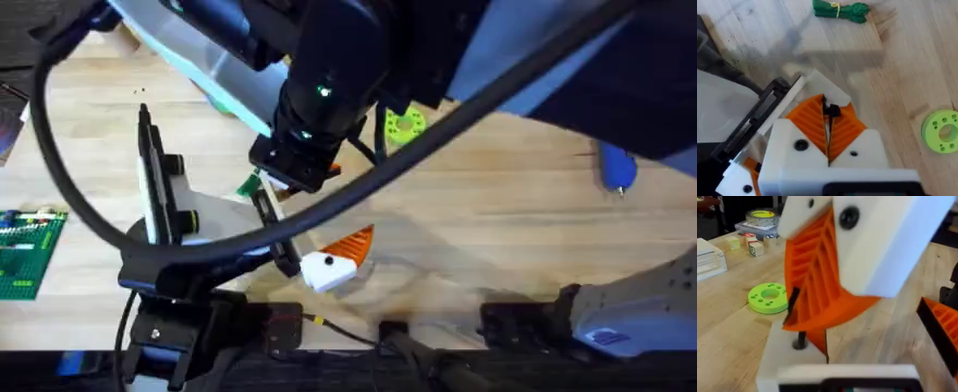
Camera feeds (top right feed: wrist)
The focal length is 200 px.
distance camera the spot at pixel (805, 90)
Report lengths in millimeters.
206 mm.

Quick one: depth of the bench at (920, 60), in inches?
15.1 in.

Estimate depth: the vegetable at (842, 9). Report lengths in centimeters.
34.1 cm.

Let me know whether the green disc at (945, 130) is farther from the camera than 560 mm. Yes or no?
No.

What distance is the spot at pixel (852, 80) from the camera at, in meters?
0.388 m.

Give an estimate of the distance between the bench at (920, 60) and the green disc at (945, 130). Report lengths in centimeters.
15.3 cm.

